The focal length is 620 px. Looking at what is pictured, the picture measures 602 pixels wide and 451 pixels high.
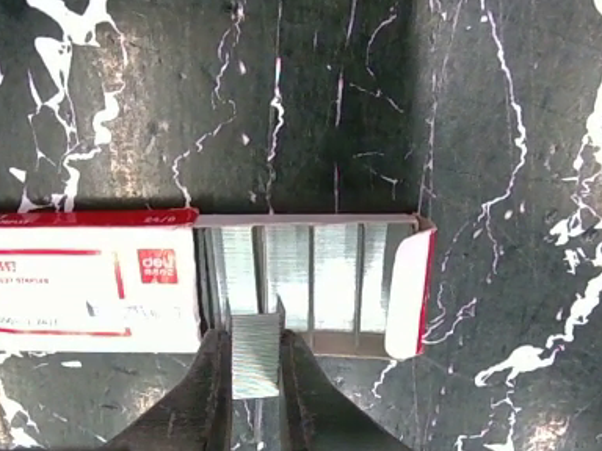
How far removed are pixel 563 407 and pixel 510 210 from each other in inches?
2.69

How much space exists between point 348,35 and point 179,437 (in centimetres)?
9.9

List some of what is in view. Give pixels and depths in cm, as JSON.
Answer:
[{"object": "staple box", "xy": [74, 282], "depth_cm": 16.1}, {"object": "short staple strip", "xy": [256, 368], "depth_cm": 14.0}]

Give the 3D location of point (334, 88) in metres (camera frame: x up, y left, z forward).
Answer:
(0.032, -0.008, 0.149)

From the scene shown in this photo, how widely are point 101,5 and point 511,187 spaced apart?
4.25 inches

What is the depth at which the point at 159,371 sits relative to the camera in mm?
185

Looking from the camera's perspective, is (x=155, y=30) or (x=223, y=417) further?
(x=155, y=30)

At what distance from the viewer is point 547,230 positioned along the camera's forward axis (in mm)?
161

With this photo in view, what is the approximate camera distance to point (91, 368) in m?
0.186

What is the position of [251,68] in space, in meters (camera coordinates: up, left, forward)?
(0.037, 0.012, 0.148)

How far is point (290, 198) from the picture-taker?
16.0 cm

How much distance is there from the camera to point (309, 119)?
0.499 ft

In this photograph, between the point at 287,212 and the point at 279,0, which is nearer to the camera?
the point at 279,0

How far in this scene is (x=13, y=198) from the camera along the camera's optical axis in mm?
164

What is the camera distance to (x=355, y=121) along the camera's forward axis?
15.2cm

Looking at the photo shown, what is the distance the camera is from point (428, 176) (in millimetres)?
157

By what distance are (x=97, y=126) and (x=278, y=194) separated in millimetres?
49

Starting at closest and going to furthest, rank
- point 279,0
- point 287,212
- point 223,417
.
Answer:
point 223,417 → point 279,0 → point 287,212
